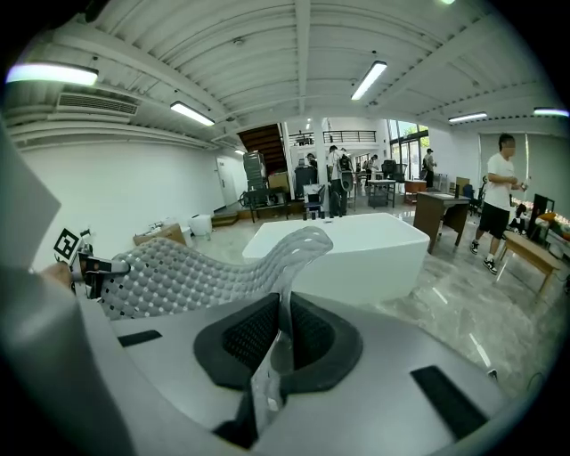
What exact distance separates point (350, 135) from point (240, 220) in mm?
4741

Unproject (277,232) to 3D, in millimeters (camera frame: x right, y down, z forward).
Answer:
(-67, 91, 1272)

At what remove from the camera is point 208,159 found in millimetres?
3878

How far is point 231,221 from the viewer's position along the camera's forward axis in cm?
364.7

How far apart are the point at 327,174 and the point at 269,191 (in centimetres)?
154.3

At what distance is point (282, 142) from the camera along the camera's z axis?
3829 mm

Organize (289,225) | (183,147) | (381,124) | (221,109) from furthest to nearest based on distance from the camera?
(381,124), (183,147), (221,109), (289,225)

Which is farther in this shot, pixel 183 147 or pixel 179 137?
pixel 183 147

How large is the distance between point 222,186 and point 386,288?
528.1 cm

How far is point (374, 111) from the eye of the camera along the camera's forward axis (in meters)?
2.504

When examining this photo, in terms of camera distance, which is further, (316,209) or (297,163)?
(297,163)

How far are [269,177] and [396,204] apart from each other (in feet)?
12.307

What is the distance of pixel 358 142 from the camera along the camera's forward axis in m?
3.997

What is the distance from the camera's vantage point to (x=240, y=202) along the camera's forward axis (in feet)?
15.850

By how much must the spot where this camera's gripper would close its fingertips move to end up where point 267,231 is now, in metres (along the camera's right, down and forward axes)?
(-0.163, 0.025, 1.234)

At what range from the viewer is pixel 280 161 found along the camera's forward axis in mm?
4183

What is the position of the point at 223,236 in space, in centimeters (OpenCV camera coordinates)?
(-138.1, 29.6, 286.3)

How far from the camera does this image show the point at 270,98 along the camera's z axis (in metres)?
2.176

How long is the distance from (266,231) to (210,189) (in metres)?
3.664

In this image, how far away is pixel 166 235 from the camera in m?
1.728

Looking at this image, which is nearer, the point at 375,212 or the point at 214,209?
the point at 375,212

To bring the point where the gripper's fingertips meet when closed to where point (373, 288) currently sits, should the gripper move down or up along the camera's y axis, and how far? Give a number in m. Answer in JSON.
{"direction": "down", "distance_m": 0.443}

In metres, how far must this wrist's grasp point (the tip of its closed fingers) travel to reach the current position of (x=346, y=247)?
0.850

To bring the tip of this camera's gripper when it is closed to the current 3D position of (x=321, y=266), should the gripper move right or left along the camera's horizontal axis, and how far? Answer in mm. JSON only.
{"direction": "right", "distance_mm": 253}

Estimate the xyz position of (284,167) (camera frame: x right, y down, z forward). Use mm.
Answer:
(2, -1807, 4187)

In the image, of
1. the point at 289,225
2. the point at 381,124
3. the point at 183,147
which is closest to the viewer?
the point at 289,225

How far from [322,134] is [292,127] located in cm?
154.3
